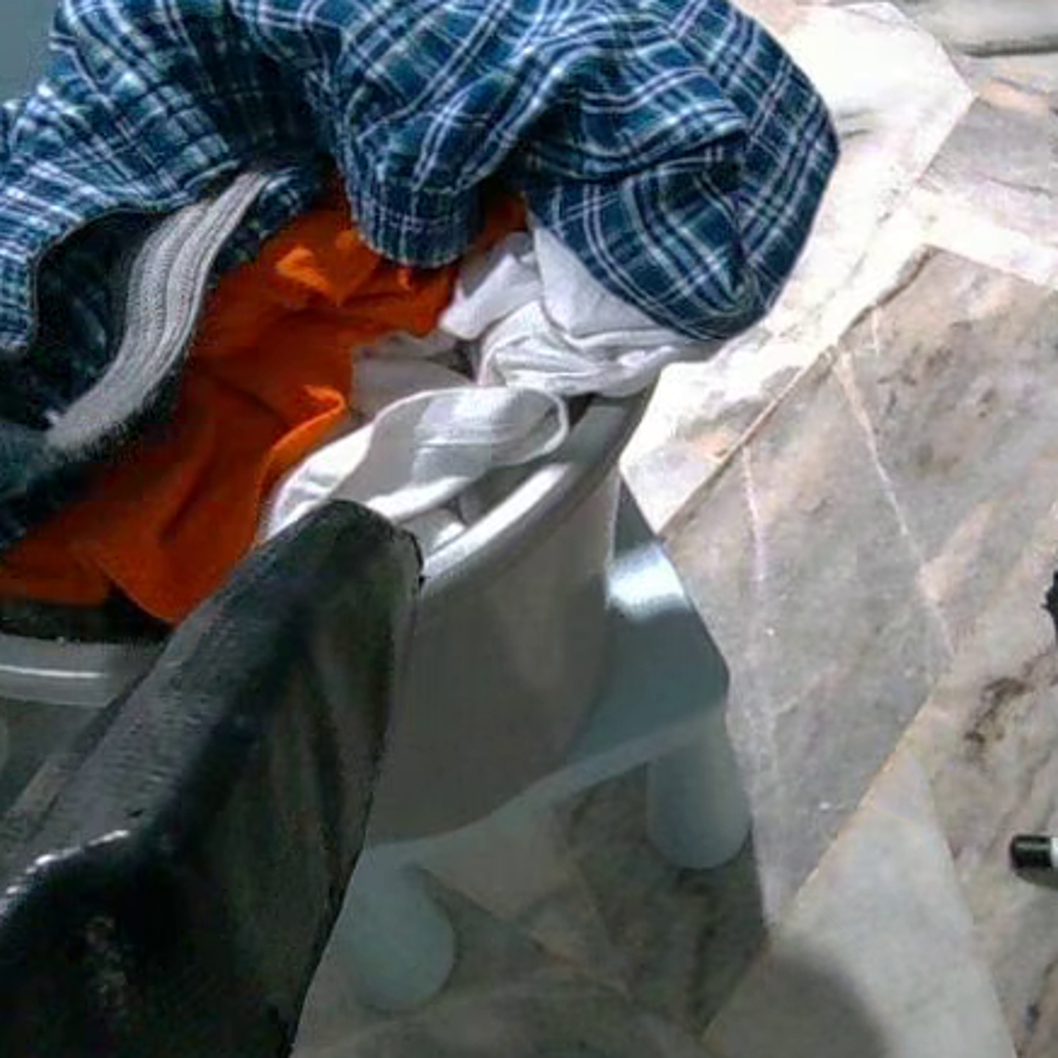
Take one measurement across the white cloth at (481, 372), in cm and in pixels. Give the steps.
Actual size: about 12.9 cm
Edge pixels: (270, 507), (607, 293)
Size in pixels = sqrt((607 - 270)^2 + (507 - 293)^2) = 399 px
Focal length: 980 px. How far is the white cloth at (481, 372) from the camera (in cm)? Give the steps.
Distance from the camera = focal length * actual size / size in pixels = 980 * 12.9 / 399 = 31.7 cm
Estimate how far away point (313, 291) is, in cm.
32.5
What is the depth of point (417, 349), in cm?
37.1
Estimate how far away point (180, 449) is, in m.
0.303
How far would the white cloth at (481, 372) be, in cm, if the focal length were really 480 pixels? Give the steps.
Distance from the camera = focal length * actual size / size in pixels = 480 * 12.9 / 399 = 15.5 cm
